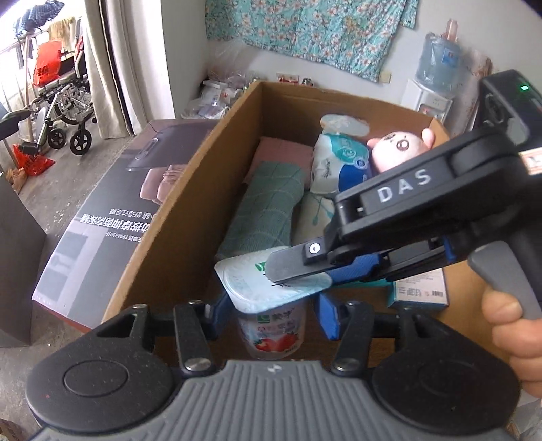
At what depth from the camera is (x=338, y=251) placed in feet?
0.340

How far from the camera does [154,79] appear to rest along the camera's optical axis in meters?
1.156

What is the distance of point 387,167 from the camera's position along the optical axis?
31.8cm

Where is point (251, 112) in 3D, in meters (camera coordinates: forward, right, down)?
(0.317, -0.031, -0.160)

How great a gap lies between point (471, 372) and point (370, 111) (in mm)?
384

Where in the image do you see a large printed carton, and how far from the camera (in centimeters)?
(112, 210), 38.0 centimeters

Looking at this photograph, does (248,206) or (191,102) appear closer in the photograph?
(248,206)

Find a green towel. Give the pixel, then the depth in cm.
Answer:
[268,210], 26.0 cm

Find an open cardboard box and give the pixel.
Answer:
[190, 190]

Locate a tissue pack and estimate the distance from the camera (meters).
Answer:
(339, 163), 0.313 meters

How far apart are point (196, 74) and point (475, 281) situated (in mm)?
1820

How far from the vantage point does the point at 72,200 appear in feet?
3.206

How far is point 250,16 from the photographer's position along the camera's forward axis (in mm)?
1241

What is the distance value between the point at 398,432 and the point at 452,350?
1.47 inches

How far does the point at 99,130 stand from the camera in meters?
1.249

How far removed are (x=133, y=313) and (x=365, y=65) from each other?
1855mm

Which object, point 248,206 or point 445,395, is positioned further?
point 248,206

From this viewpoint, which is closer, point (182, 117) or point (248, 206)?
point (248, 206)

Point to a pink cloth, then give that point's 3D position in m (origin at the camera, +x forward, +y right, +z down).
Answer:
[285, 156], at (0.337, 0.014, -0.102)

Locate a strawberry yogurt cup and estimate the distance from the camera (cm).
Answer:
(273, 326), 12.9 cm

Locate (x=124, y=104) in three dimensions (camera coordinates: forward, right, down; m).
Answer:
(1.163, -0.878, -0.738)

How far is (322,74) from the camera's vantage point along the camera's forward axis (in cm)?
151.5

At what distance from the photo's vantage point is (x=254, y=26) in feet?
4.262
